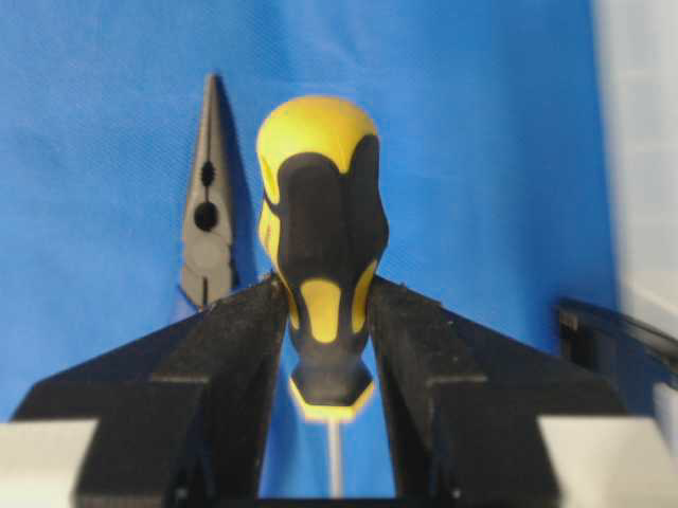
Between the screwdriver @ (x=321, y=221) and the point at (x=298, y=459), the distance is 0.168 m.
The camera is separated from the screwdriver @ (x=321, y=221) by 0.119 m.
The distance between the camera and the point at (x=348, y=72) comes out to 0.236 m.
Relative to the camera, the point at (x=453, y=112) sits at a depth of 0.236 m.
Measured from the camera, the point at (x=497, y=265) is 0.243 m away.
From the lens, the point at (x=555, y=97) is about 0.233 m away.
